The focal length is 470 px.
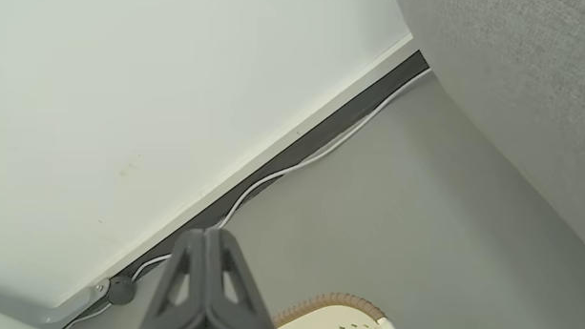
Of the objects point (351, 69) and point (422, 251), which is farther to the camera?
point (351, 69)

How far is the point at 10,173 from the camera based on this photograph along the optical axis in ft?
2.112

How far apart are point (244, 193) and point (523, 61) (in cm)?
52.6

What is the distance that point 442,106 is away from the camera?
2.129 feet

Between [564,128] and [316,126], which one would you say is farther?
[316,126]

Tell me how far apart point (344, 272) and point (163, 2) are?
0.391m

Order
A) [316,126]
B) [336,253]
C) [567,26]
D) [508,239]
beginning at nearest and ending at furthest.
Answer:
1. [567,26]
2. [508,239]
3. [336,253]
4. [316,126]

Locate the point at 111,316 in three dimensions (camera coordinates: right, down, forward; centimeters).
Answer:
(-33.0, 28.1, 81.8)

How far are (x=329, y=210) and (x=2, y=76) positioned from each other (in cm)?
46.6

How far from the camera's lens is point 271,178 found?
75.4 cm

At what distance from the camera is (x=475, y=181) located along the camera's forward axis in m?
0.563

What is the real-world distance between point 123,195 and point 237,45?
295 millimetres

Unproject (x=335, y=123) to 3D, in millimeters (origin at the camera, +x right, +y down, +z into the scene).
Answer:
(59, -58, 717)

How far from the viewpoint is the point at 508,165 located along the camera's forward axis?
551 mm

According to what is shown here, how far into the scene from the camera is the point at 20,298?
793 millimetres

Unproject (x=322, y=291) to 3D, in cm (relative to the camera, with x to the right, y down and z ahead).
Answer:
(3.7, 15.7, 59.6)

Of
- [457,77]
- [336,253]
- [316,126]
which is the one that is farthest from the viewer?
[316,126]

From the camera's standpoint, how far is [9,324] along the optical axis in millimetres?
757

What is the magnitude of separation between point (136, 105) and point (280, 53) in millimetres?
204

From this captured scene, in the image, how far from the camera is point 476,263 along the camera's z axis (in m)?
0.508

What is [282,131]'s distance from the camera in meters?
0.722

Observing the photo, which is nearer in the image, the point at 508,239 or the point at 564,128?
the point at 564,128

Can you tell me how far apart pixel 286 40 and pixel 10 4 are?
341 millimetres
